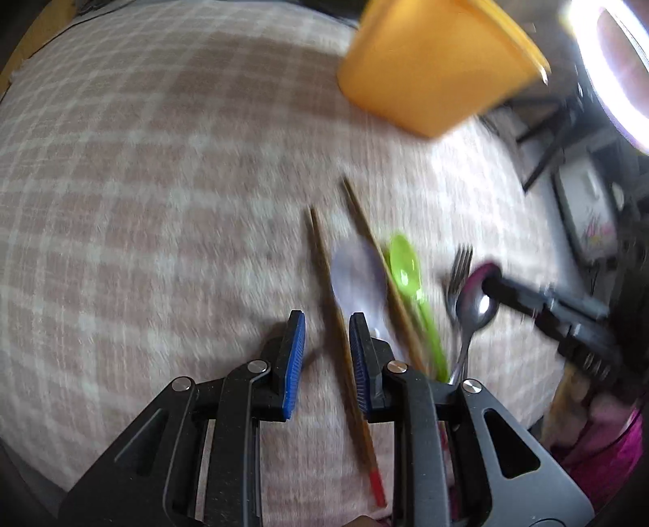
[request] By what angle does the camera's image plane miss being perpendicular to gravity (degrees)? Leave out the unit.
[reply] 24
